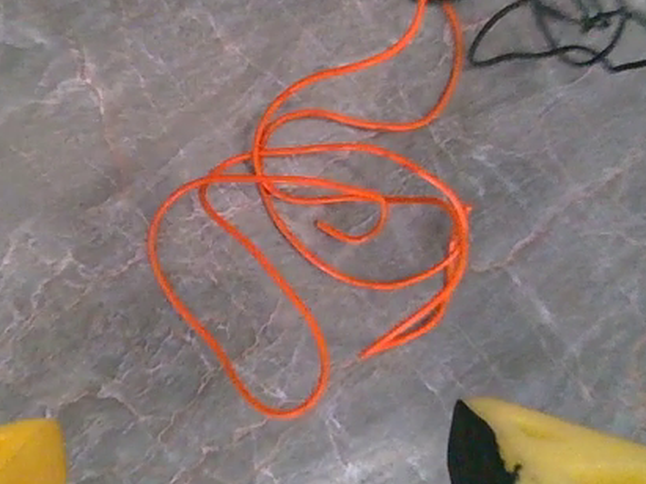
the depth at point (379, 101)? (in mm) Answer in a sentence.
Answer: The depth of point (379, 101) is 186 mm.
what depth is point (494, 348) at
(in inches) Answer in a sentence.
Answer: In this image, the depth of point (494, 348) is roughly 7.9 in.
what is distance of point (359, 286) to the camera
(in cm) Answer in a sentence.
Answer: Looking through the camera, point (359, 286) is about 18.7 cm away.
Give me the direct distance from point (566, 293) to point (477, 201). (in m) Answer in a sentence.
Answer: The distance of point (566, 293) from point (477, 201) is about 0.043 m.
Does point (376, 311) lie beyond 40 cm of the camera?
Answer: No
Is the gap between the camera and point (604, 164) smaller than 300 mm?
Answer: Yes
